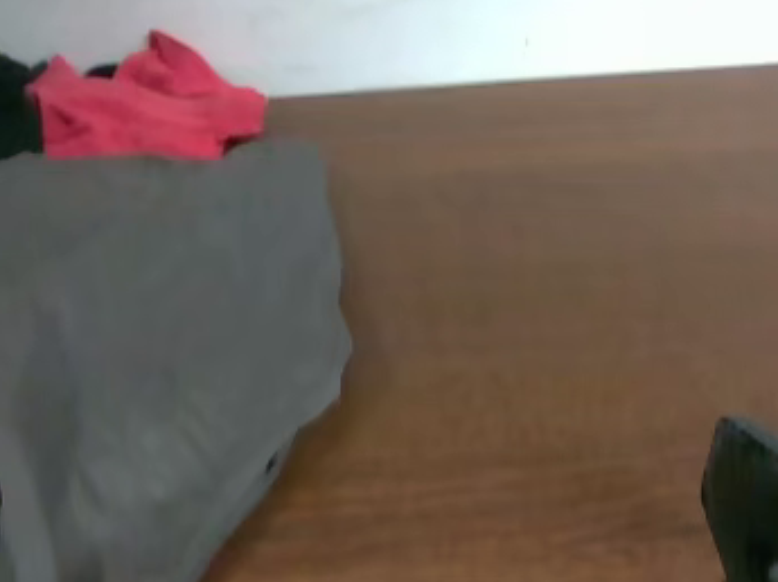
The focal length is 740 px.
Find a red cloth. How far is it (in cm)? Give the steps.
Pixel: (161, 111)
Endpoints: (30, 93), (264, 97)
Size in pixels = sqrt((264 - 30)**2 + (97 - 93)**2) = 234 px
Physical size ~ 17.4 cm
Depth = focal length * physical size / size in pixels = 740 * 17.4 / 234 = 55.0 cm
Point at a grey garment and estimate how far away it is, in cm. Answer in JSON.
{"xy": [75, 303], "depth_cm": 33.1}
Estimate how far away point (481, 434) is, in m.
0.306
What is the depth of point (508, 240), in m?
0.423
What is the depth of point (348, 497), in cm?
28.4
